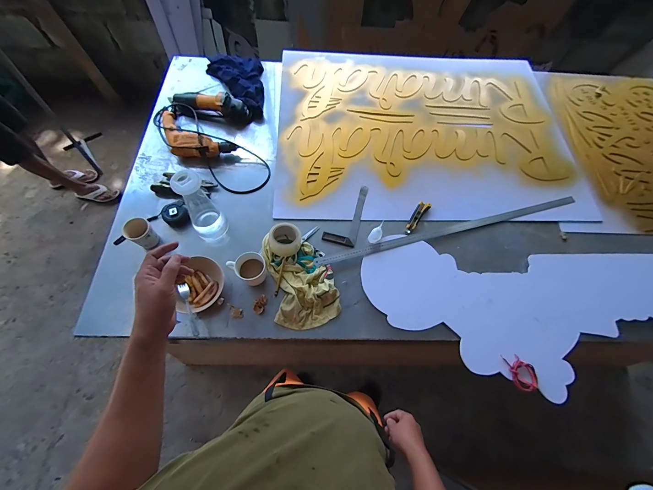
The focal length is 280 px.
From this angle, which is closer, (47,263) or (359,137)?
(359,137)

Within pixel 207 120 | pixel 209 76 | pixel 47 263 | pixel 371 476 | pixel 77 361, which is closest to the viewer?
pixel 371 476

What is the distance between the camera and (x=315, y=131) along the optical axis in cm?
112.6

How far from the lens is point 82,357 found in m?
1.401

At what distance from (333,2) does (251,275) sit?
173.4 centimetres

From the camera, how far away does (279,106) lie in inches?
45.79

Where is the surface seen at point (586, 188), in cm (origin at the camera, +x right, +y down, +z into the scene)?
(99.7, -21.5, 106.7)

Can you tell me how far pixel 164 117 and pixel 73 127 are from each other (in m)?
1.363

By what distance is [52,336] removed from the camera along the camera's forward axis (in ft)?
4.723

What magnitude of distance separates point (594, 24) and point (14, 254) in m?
3.751

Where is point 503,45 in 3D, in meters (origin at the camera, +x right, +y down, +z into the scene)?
(1.150, -1.299, 1.807)

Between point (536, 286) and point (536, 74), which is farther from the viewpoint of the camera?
point (536, 74)

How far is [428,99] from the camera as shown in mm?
1245

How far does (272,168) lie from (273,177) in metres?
0.041

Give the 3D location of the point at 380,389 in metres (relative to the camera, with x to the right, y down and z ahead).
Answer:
(0.284, 0.760, 1.458)

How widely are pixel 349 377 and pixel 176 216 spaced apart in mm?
1153

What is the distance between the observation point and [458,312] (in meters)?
0.854

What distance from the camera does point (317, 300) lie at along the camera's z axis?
0.832 m

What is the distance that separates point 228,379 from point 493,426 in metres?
1.388

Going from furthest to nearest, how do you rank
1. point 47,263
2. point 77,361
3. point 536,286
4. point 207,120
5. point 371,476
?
point 47,263 > point 77,361 > point 207,120 > point 536,286 > point 371,476

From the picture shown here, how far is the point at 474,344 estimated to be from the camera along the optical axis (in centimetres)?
82.0

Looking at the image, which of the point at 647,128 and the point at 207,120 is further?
the point at 647,128

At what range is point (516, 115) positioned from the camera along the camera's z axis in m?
1.229
